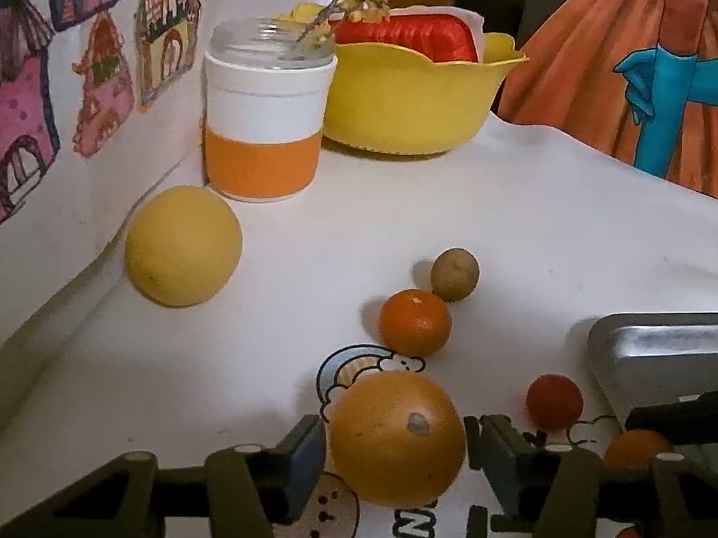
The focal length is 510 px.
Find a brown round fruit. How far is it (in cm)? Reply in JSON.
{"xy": [396, 429], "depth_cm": 16.0}
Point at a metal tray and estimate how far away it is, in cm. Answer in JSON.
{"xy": [644, 358], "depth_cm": 26.5}
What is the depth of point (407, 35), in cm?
35.8
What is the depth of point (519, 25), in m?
0.671
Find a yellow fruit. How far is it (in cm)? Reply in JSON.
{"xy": [182, 250], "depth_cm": 21.2}
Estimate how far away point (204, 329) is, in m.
0.228
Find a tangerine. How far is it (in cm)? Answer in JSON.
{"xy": [415, 320], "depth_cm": 23.0}
